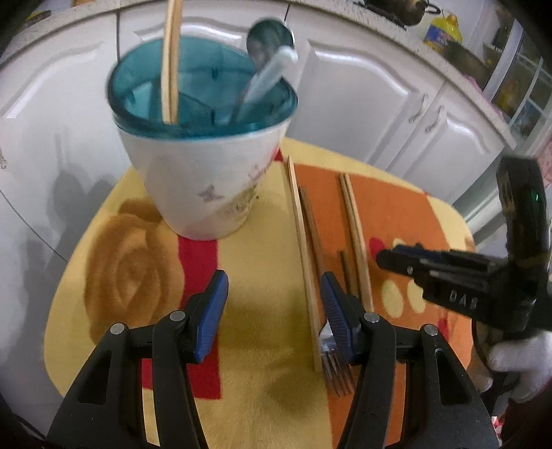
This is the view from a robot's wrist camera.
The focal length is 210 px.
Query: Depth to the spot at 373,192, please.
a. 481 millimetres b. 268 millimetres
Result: b. 268 millimetres
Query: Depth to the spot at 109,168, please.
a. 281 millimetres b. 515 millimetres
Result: b. 515 millimetres
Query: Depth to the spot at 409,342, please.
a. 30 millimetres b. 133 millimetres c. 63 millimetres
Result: c. 63 millimetres
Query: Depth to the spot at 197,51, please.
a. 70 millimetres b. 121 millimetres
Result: b. 121 millimetres
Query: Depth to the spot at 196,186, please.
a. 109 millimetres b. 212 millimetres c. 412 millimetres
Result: a. 109 millimetres
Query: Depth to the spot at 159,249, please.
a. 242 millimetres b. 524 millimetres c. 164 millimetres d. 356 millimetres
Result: c. 164 millimetres
